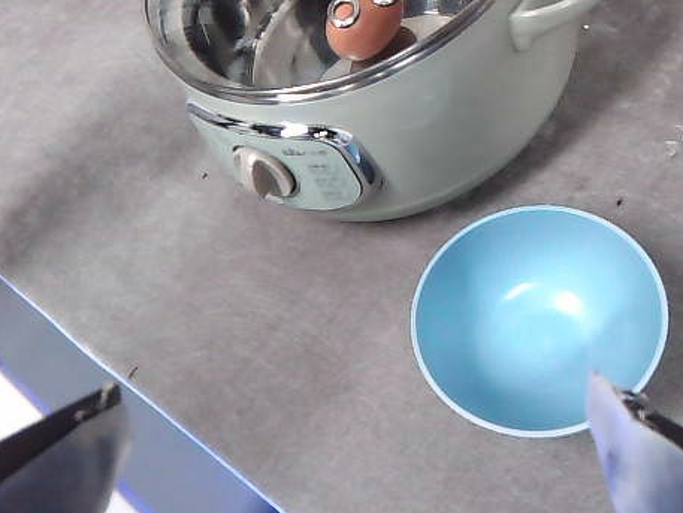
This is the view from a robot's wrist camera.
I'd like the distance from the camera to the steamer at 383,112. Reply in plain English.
335 mm.
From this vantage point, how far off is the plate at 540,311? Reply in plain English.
The plate at 540,311 sits about 368 mm away.
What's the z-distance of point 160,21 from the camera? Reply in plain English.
Point 160,21 sits about 407 mm away.
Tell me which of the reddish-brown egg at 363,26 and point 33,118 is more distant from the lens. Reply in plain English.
My answer is point 33,118.
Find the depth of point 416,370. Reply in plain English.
That's 389 mm.
